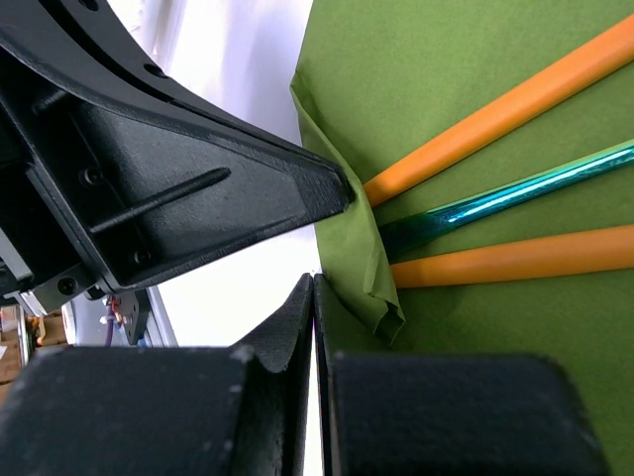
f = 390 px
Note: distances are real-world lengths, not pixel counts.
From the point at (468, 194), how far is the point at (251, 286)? 12.8 cm
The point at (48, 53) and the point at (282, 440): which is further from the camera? the point at (48, 53)
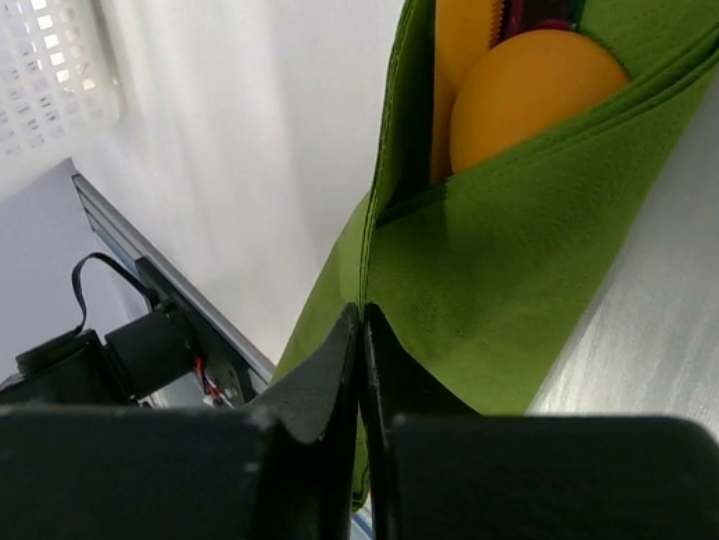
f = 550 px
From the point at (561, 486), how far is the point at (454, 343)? 12.6 cm
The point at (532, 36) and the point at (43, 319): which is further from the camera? the point at (43, 319)
